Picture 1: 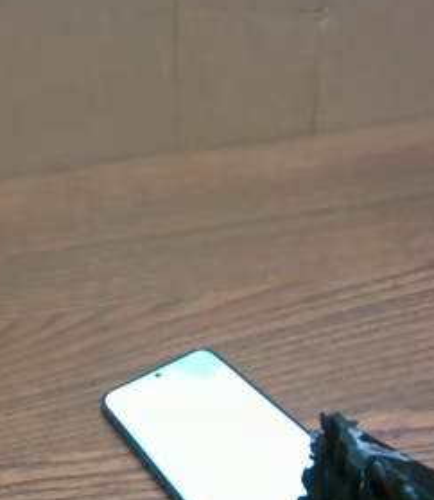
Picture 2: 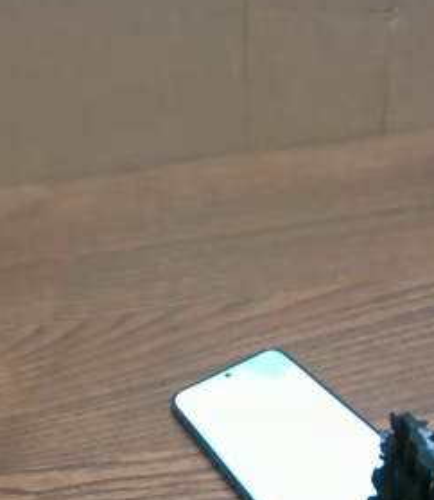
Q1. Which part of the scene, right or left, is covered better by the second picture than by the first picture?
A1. left

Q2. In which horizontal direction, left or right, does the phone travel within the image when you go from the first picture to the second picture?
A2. right

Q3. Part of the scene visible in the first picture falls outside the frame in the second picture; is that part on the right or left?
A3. right

